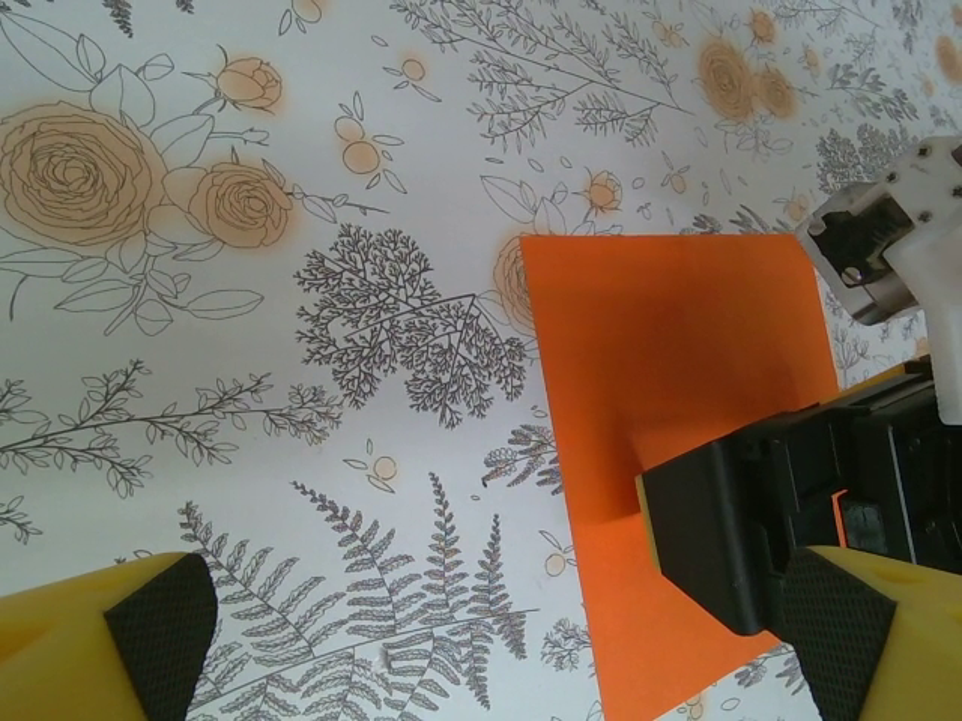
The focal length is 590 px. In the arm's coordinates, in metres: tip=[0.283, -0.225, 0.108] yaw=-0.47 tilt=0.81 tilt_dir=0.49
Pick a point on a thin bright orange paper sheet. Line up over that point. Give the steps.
Thin bright orange paper sheet: pixel (677, 341)
Where the gripper would land: (332, 530)
Gap right in the picture ~ 0.148 m
Gap up in the picture ~ 0.072 m
Picture right, in the arm's axes = (cos(yaw), sin(yaw)) = (cos(-0.47), sin(-0.47)) = (0.892, -0.453)
Picture up, in the arm's axes = (-sin(yaw), cos(yaw)) = (0.453, 0.892)
Move = gap right * picture right + gap up * picture up = 0.148 * (0.892, -0.453) + 0.072 * (0.453, 0.892) = (0.165, -0.003) m
Goal = tip + move = (0.283, -0.225) + (0.165, -0.003) = (0.448, -0.228) m
Distance to move = sqrt(0.165**2 + (-0.003)**2) = 0.165 m
Lined up before moving (within 0.02 m)? 0.165 >= 0.02, so no
